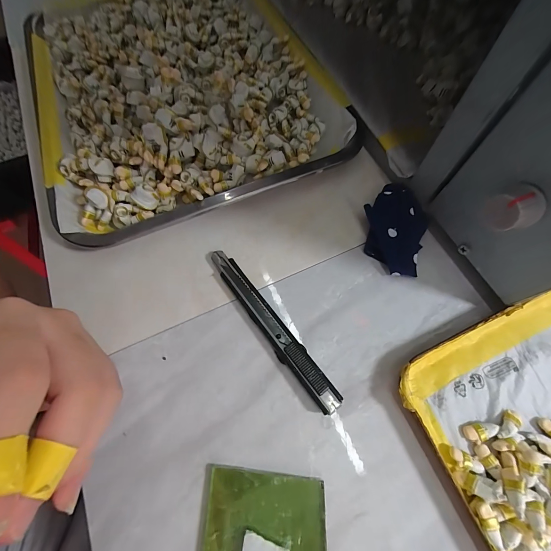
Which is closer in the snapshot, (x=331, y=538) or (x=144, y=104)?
(x=331, y=538)

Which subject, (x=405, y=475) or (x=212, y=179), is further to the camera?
(x=212, y=179)

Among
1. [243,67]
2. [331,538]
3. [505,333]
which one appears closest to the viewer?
[331,538]

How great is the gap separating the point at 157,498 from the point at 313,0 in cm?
48.7

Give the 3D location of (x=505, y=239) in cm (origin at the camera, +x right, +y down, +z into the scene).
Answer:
(14.5, -2.3, 17.5)

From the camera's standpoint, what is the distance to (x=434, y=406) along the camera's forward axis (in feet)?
0.57

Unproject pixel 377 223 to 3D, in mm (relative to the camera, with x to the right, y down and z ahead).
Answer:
(80, -40, 217)

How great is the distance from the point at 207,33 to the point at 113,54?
0.10 m

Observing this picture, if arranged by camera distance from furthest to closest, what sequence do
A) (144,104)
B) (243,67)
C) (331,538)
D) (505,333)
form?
(243,67), (144,104), (505,333), (331,538)

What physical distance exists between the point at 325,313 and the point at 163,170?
16.7cm

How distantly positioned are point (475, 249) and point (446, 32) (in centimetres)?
24.2

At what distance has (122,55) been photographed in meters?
0.28

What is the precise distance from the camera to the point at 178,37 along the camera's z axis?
0.28 metres

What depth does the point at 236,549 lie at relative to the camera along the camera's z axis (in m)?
0.15

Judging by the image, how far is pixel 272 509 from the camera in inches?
6.01

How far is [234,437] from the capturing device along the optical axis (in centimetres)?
17.0

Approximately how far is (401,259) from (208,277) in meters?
0.15

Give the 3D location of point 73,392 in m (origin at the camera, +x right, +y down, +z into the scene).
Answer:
(-0.080, 0.046, 0.110)

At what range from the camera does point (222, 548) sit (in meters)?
0.15

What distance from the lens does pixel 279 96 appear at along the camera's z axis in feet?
0.89

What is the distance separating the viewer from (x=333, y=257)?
216mm

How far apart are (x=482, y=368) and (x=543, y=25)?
0.584 feet

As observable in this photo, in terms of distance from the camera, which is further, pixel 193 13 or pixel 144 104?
pixel 193 13
